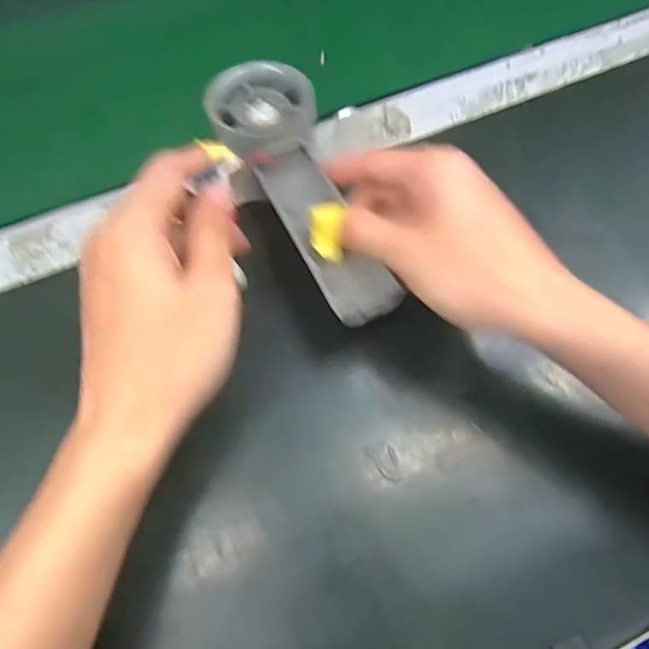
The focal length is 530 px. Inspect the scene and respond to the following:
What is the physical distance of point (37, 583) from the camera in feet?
0.595

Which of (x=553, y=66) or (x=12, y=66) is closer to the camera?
(x=553, y=66)

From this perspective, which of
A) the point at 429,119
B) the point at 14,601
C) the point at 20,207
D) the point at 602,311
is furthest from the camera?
the point at 20,207

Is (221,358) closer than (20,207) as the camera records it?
Yes

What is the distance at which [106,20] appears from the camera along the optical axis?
48.4 centimetres

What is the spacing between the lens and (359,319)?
0.844 ft

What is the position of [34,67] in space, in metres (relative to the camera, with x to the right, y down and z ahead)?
(-0.249, -0.220, 0.458)

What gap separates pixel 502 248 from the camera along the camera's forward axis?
22.7 cm

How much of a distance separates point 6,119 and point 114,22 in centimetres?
13.6

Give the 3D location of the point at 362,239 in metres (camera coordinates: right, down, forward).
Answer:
(0.018, -0.040, 0.254)

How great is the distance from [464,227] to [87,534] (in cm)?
19.1

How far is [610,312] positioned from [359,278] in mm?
111

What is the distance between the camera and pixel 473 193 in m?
0.235

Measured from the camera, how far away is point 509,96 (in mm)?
376

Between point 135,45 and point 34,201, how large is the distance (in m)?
0.175

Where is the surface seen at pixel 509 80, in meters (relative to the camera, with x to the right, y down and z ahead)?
(0.132, -0.174, 0.380)

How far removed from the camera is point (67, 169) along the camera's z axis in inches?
18.60

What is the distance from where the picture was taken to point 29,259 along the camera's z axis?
31.5 centimetres

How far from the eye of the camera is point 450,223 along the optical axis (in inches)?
9.10

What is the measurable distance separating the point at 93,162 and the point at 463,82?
1.077ft

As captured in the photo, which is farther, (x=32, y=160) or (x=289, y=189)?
(x=32, y=160)

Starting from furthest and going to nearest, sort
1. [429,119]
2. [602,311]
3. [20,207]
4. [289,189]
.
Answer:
[20,207], [429,119], [289,189], [602,311]

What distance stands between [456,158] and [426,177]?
0.015 m
